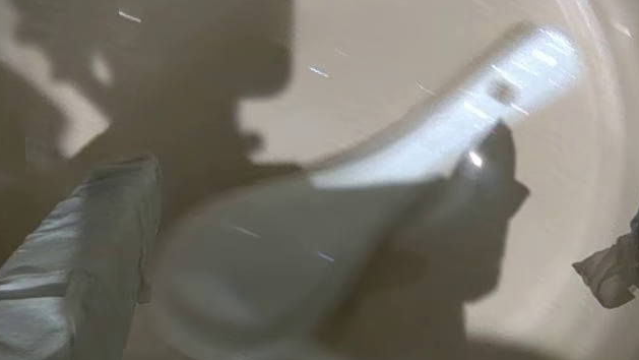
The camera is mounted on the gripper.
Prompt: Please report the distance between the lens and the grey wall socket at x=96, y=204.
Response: I can't tell, because I don't see any grey wall socket.

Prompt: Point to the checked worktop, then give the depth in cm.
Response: This photo doesn't show any checked worktop.

